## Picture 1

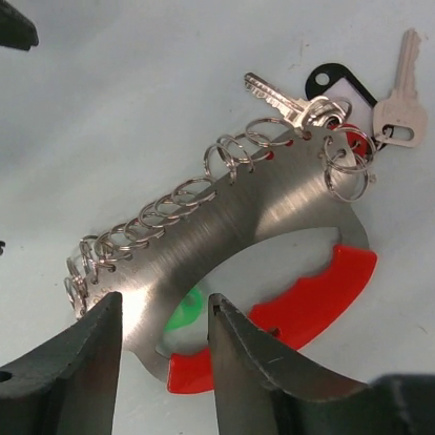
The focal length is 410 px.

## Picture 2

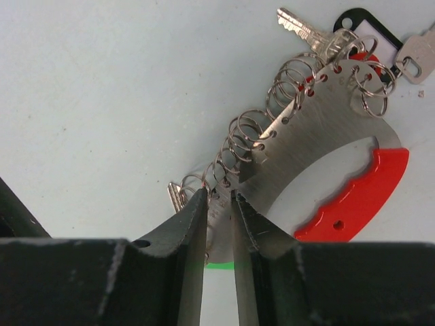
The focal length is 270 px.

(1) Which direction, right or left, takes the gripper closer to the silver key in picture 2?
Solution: Right.
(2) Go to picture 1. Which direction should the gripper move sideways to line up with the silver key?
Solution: Right.
